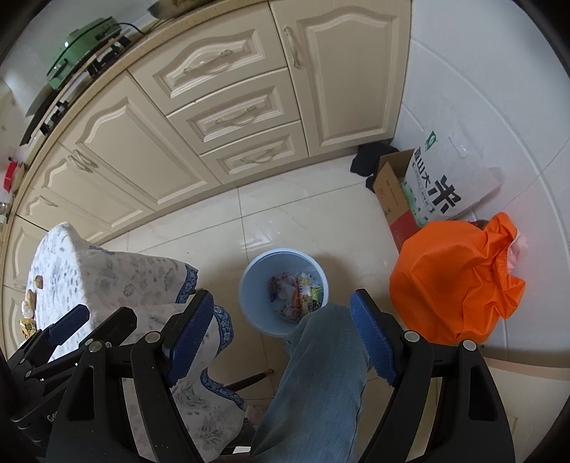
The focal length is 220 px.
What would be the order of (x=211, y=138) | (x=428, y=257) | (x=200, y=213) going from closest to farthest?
(x=428, y=257), (x=211, y=138), (x=200, y=213)

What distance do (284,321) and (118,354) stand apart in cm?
71.1

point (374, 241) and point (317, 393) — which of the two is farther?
point (374, 241)

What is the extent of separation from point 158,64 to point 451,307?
93.5cm

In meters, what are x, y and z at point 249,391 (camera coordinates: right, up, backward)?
(-0.120, -0.621, -0.702)

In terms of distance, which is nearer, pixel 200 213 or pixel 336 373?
pixel 336 373

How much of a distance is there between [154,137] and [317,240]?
0.713 meters

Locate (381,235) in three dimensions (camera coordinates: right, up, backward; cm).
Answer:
(39.8, -0.6, -80.1)

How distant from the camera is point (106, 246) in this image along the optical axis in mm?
1152

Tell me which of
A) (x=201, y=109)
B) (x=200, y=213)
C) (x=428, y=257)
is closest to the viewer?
(x=428, y=257)

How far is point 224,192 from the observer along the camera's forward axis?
1026 millimetres

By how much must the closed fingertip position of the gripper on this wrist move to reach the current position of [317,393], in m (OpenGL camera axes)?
(0.050, -0.181, -0.112)

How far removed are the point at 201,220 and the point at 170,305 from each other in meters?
0.766

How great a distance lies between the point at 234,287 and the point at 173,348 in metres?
0.834

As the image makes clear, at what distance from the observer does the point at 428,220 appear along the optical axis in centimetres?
53.6

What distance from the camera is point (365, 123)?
0.738 metres

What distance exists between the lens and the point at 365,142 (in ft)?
2.744

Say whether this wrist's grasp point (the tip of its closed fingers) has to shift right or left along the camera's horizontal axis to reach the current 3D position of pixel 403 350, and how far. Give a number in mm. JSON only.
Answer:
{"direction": "right", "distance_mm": 45}

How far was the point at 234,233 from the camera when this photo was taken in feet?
3.104

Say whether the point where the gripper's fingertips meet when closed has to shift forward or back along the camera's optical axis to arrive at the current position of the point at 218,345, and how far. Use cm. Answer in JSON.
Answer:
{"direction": "forward", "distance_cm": 19.1}

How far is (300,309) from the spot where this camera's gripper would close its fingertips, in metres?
0.638

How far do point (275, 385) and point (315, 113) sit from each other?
99.7 centimetres

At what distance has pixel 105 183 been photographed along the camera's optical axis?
2.301 ft

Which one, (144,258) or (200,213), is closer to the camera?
(144,258)

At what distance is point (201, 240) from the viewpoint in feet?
3.193

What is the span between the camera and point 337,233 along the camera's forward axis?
846 millimetres

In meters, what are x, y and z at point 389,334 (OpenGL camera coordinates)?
(0.043, -0.039, -0.072)
